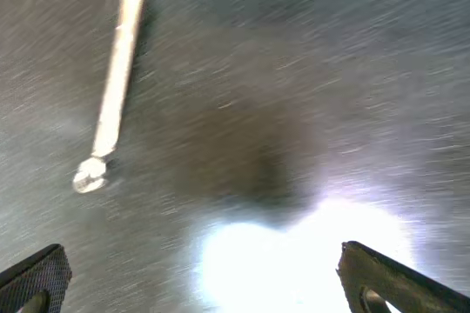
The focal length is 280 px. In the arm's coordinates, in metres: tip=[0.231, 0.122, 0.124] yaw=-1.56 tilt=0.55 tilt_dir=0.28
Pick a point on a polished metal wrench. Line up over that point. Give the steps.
Polished metal wrench: pixel (90, 181)
Going straight down, the gripper lands at: (232, 214)
Offset right in the image ≈ -0.123 m
Offset up in the image ≈ 0.021 m
Image right, in the arm's axes = (cos(yaw), sin(yaw)) = (cos(-1.56), sin(-1.56)) = (0.011, -1.000)
Image up, in the arm's axes = (-sin(yaw), cos(yaw)) = (1.000, 0.011)
Move = offset right × image right + offset up × image up = -0.123 × (0.011, -1.000) + 0.021 × (1.000, 0.011) = (0.020, 0.123) m
Goal = tip + move = (0.231, 0.122) + (0.020, 0.123) = (0.251, 0.245) m
Distance to move = √(0.020² + 0.123²) = 0.125 m
Lined up before the move (within 0.02 m)? 0.125 ≥ 0.02, so no
